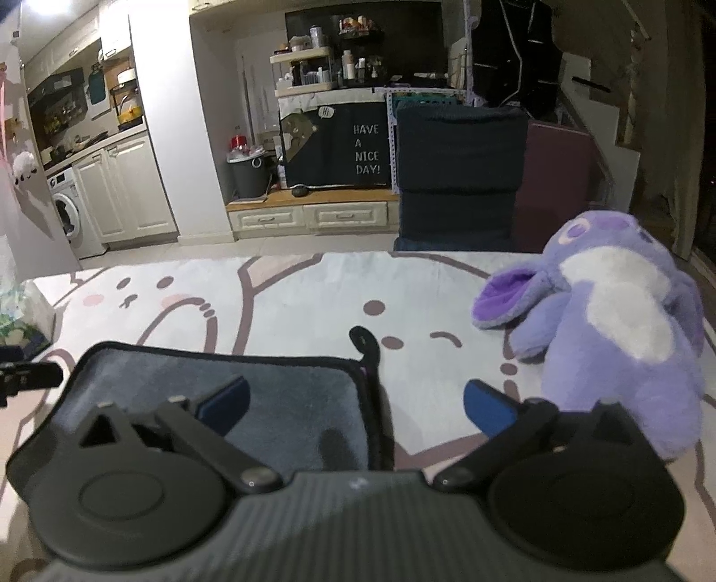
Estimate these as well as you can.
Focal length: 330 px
So how far away from us is the purple plush toy at x=618, y=323 in this picture (cm)? Return JSON.
Answer: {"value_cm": 16.9}
what is distance of the surface at x=383, y=105 to the camera
Measure in cm. Return JSON.
Answer: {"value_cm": 151.6}
i need the depth for the surface at x=184, y=220
Measure in cm. Return JSON.
Answer: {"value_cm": 197.3}
Check: the surface at x=250, y=317 nearer than 10 cm to camera? Return JSON.
Answer: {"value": false}
As seen in the photo, which lies farther from the camera: the surface at x=78, y=371 or the surface at x=372, y=89? Return JSON.
Answer: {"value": "surface at x=372, y=89"}
In the actual world, the surface at x=250, y=317 is how far from the purple plush toy at x=618, y=323 (cm)? Return JSON.
Answer: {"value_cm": 30.2}
Can you tell how far the surface at x=294, y=249 is from the camera (cm)? Return JSON.
Answer: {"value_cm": 186.7}
I'd like to know the distance between the surface at x=451, y=142 and the surface at x=78, y=371. Measure in cm. Return JSON.
Answer: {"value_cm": 92.0}
